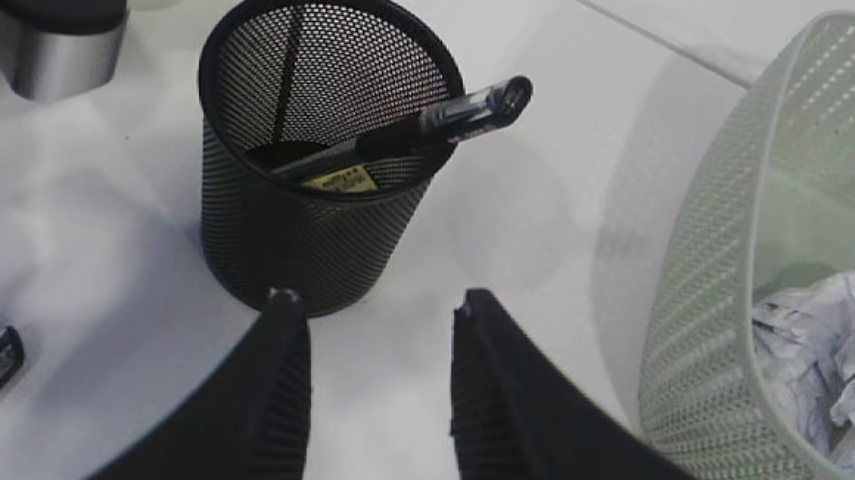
**Question:** A vertical line starts at the photo's centre and slides sideways. To cross the sage green basket seen at column 737, row 323 before reaching a side edge, which way should it slide, left or right?
**Answer:** right

**Question:** Where would you grab the sage green basket seen at column 737, row 323, its right or left side, to pull it in toward the middle of the image?
**Answer:** left

